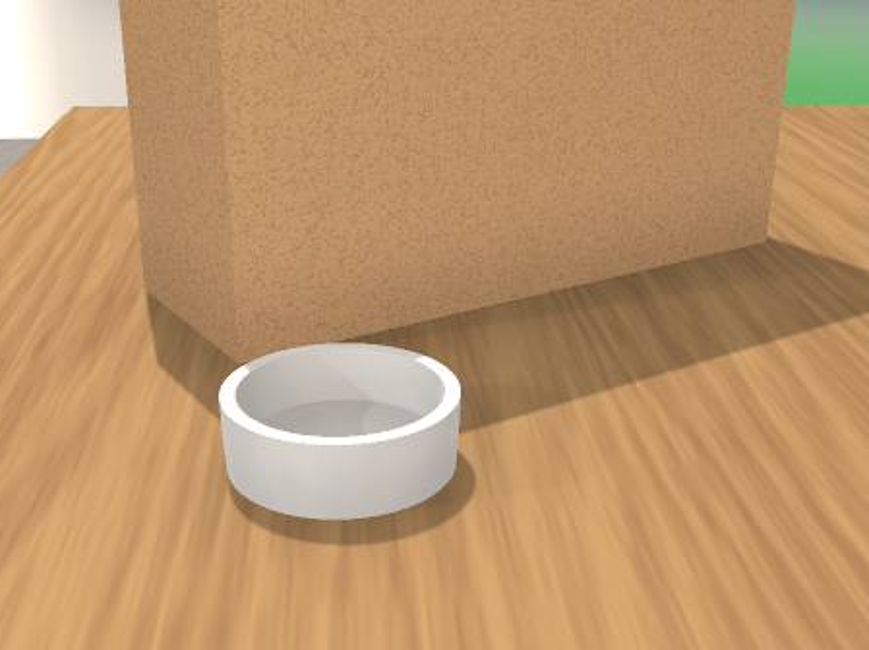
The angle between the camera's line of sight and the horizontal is 22 deg.
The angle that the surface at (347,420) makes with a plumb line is 90 deg.
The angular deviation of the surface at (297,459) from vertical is 1 deg.
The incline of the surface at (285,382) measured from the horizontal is 88 deg.
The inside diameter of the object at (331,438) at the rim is 5 centimetres.
